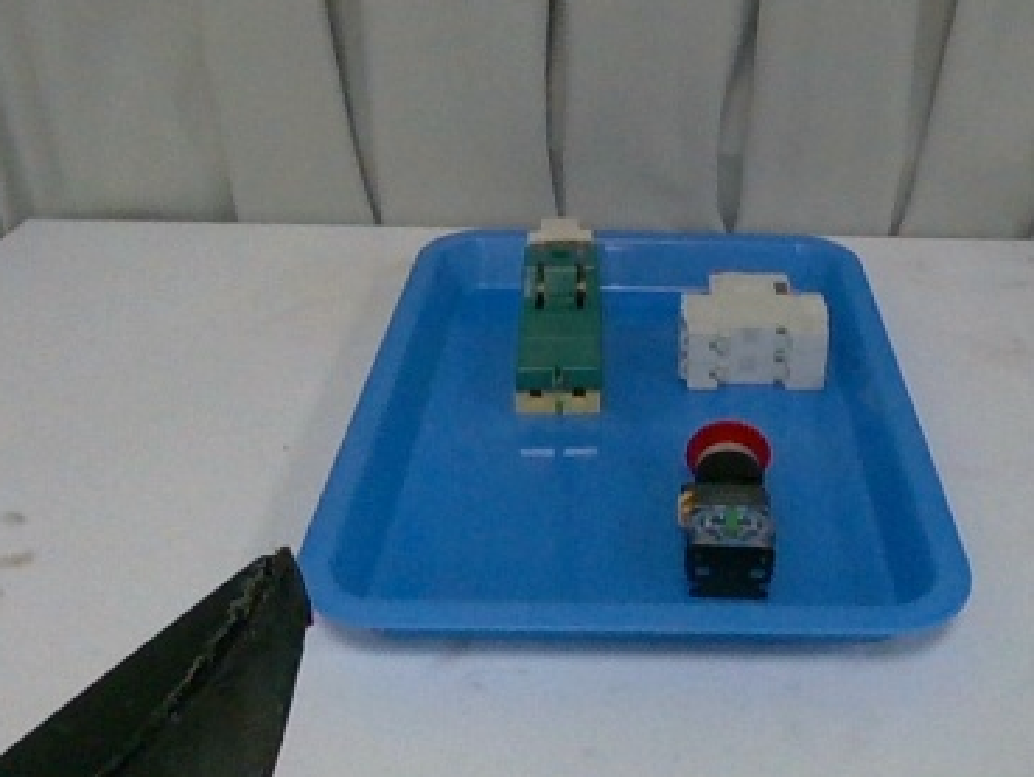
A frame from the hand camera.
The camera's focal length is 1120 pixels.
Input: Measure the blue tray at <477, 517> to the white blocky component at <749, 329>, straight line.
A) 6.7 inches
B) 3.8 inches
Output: A
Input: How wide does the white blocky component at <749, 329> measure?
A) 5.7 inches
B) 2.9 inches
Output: B
